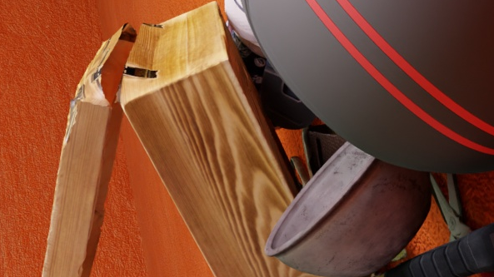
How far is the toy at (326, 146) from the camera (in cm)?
76.2
